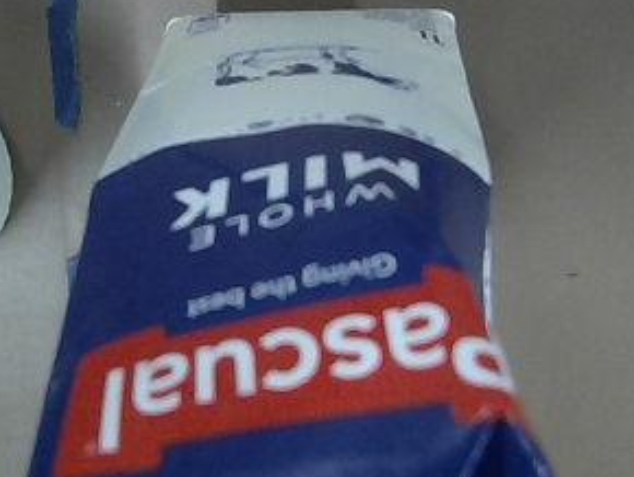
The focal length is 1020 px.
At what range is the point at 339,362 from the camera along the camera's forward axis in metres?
0.120

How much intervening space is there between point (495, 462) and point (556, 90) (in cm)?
20.3

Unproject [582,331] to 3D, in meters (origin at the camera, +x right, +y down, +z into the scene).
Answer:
(0.081, 0.028, 0.324)

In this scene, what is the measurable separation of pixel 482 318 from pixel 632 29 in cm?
18.7

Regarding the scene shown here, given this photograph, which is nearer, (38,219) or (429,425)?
(429,425)

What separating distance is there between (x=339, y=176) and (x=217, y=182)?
19mm

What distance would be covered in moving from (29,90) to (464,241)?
19.0 centimetres

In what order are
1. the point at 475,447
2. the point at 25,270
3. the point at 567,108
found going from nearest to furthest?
1. the point at 475,447
2. the point at 567,108
3. the point at 25,270

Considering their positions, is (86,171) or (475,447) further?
(86,171)

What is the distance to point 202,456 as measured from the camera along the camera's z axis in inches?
4.49

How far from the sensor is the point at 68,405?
0.126 metres

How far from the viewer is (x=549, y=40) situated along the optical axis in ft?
0.953

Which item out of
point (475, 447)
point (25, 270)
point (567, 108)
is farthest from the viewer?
point (25, 270)

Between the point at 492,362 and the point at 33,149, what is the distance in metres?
0.219

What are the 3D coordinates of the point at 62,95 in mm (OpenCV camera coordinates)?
(-76, -43, 299)

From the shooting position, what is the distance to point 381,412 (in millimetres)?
113

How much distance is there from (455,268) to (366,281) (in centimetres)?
1.3

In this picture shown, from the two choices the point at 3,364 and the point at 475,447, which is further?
the point at 3,364

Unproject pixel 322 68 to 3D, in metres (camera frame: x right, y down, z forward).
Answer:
(0.001, -0.032, 0.194)

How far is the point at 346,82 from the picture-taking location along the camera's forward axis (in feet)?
0.617

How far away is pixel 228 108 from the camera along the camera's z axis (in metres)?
0.181

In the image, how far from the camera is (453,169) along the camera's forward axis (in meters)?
0.165

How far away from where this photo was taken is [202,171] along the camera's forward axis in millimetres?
162
